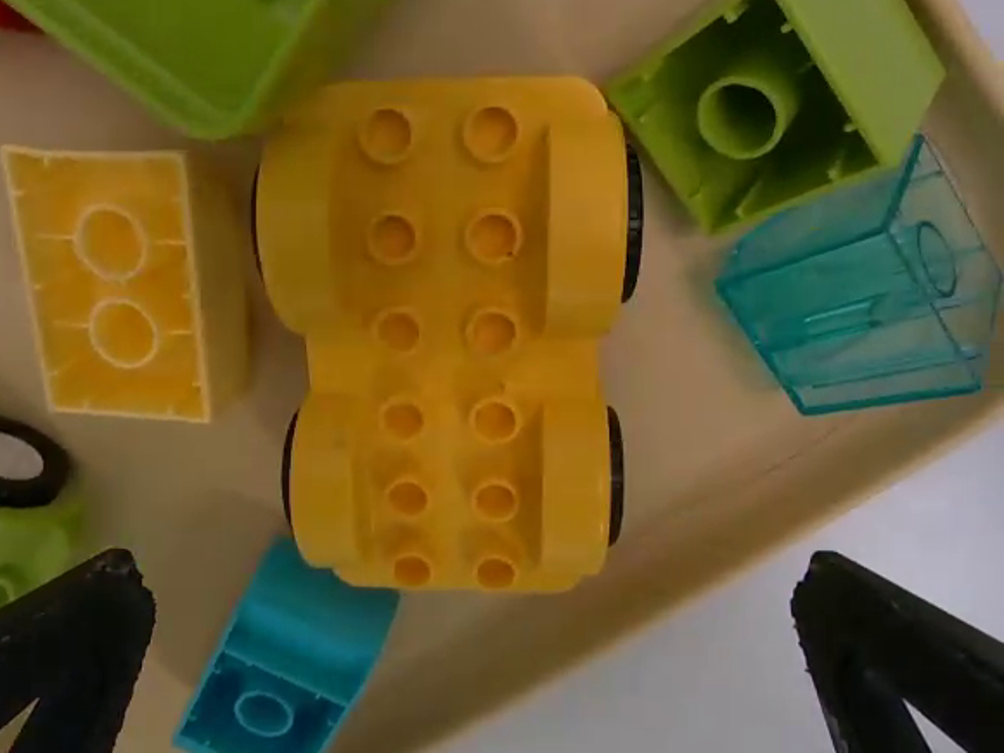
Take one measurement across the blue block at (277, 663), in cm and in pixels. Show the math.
True size ~ 3.2 cm
Opposite edges: (222, 637), (355, 701)
Apparent size = sqrt((355 - 222)**2 + (701 - 637)**2) = 148 px
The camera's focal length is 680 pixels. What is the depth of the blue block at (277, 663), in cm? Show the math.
Distance = focal length * true size / apparent size = 680 * 3.2 / 148 = 14.7 cm
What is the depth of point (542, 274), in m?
0.106
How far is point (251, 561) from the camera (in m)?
0.164
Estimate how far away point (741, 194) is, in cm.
11.6
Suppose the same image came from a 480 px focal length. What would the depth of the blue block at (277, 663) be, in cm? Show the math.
Distance = focal length * true size / apparent size = 480 * 3.2 / 148 = 10.4 cm
